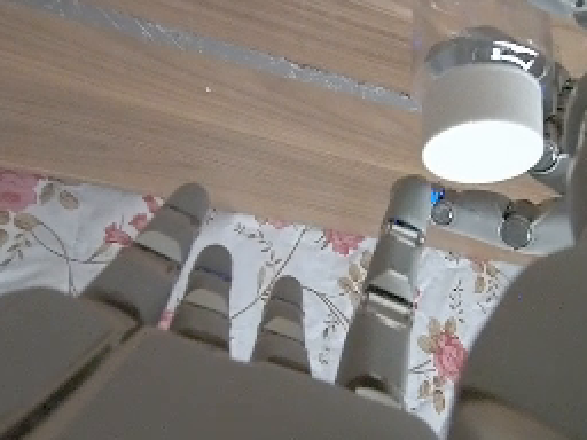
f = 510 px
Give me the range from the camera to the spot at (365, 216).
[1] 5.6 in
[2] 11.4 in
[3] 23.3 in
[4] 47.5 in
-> 3
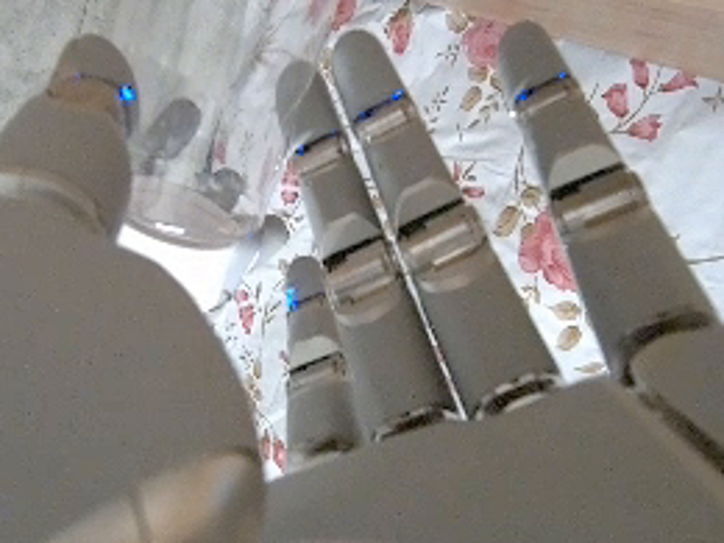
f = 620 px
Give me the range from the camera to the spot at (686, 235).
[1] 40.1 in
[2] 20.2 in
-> 2
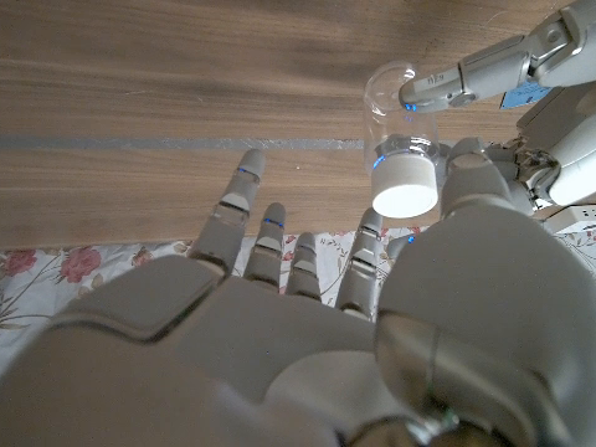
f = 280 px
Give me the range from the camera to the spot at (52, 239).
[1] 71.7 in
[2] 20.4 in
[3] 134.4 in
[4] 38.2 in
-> 2
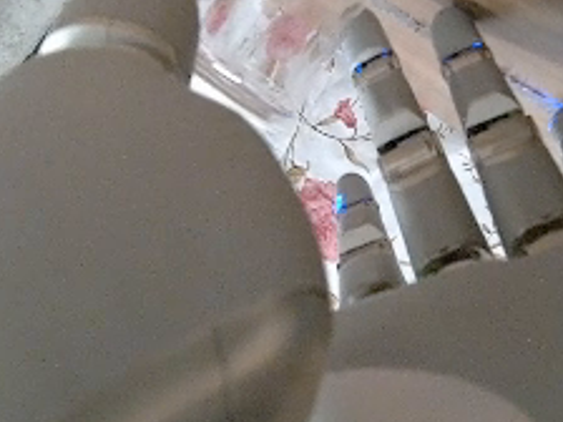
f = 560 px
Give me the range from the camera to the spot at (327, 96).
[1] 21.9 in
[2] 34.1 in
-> 1
